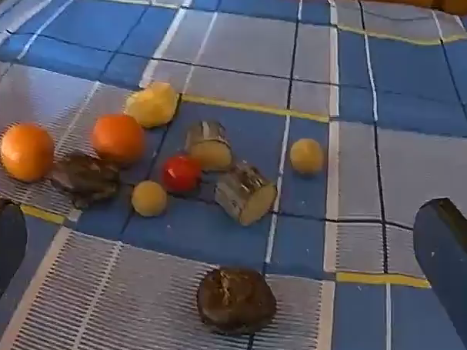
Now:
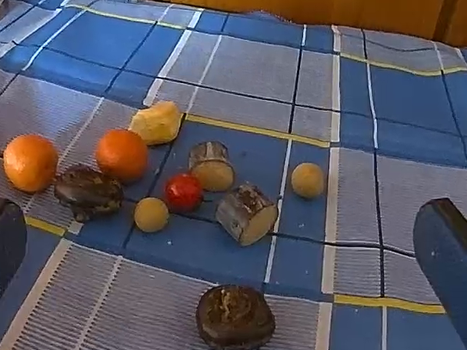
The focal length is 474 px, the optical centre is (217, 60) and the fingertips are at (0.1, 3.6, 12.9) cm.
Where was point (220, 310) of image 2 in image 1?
[220, 293]
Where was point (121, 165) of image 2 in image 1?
[118, 150]
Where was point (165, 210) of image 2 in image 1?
[163, 193]
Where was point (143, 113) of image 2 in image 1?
[138, 95]
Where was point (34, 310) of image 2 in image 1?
[35, 300]
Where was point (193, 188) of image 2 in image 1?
[191, 170]
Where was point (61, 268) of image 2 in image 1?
[62, 257]
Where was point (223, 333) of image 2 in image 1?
[224, 316]
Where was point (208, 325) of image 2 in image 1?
[208, 309]
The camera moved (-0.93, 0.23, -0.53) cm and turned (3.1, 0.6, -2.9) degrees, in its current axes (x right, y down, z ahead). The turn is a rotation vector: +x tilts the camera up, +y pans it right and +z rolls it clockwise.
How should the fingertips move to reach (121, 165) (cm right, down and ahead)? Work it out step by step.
Same point in image 1: (118, 150)
Lens distortion: small
With the camera's turn undone = (118, 150) rotated by (-3.1, -0.6, 2.9) degrees = (106, 172)
Shift in x = 106 − 121 = -15 px
Pixels from centre = 106 − 217 = -111 px
Depth = (focal length × move right − pixels from centre × move ahead) / shift = (474 × (-0.93) − (-111) × (-0.53)) / (-15) = (-440.82 − 58.83) / (-15) = -499.65 / (-15) = 33.3 cm
Right of the camera ≈ -7.0 cm
Down from the camera ≈ 7.6 cm
Offset = (right, down, depth) − fingertips = (-7.0, 7.6, 33.3) − (0.1, 3.6, 12.9) = (-7.1, 4.0, 20.4) cm
If I closed now, would that point be between the fingertips? no
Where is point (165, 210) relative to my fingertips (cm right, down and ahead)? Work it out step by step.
Same point in image 1: (163, 193)
Lens distortion: small
With the camera's turn undone = (163, 193) rotated by (-3.1, -0.6, 2.9) degrees = (150, 218)
Shift in x = 150 − 165 = -15 px
Pixels from centre = 150 − 217 = -67 px
Depth = (focal length × move right − pixels from centre × move ahead) / shift = (474 × (-0.93) − (-67) × (-0.53)) / (-15) = (-440.82 − 35.51) / (-15) = -476.33 / (-15) = 31.8 cm
Right of the camera ≈ -3.6 cm
Down from the camera ≈ 10.4 cm
Offset = (right, down, depth) − fingertips = (-3.6, 10.4, 31.8) − (0.1, 3.6, 12.9) = (-3.7, 6.8, 18.9) cm
If I closed now, would that point be between the fingertips? no
